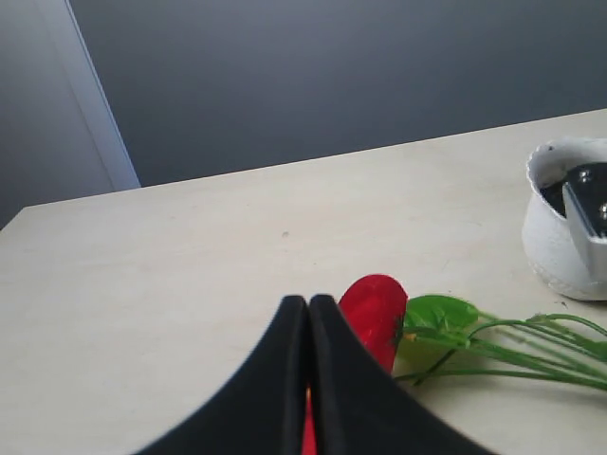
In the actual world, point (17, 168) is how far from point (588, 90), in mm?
1239
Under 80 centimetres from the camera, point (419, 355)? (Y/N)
Y
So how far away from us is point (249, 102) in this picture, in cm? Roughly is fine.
99
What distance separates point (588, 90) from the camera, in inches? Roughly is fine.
40
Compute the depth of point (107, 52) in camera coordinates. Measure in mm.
931
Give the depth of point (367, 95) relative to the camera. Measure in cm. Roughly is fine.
100
